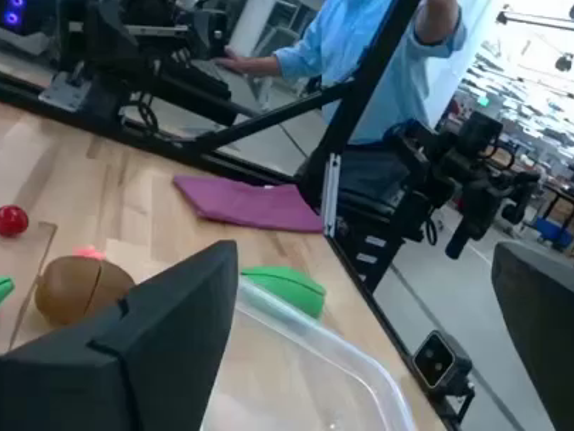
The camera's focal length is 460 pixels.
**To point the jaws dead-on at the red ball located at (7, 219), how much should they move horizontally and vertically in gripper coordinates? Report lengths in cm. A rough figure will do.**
Left: 28 cm / down: 10 cm

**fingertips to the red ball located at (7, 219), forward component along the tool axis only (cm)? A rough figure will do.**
25 cm

